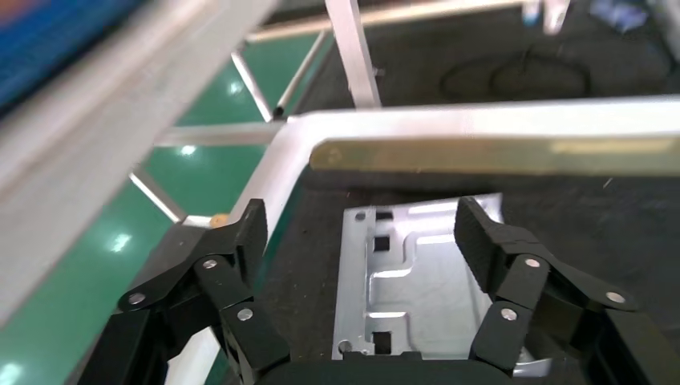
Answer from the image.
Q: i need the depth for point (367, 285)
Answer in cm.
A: 24.1
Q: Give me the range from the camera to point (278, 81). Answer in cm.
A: 136.4
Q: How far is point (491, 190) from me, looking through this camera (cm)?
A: 27.4
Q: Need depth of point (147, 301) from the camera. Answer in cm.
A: 9.6
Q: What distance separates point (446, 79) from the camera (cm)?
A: 105.8
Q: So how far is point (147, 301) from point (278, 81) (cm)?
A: 136.9
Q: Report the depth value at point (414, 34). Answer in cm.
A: 126.4
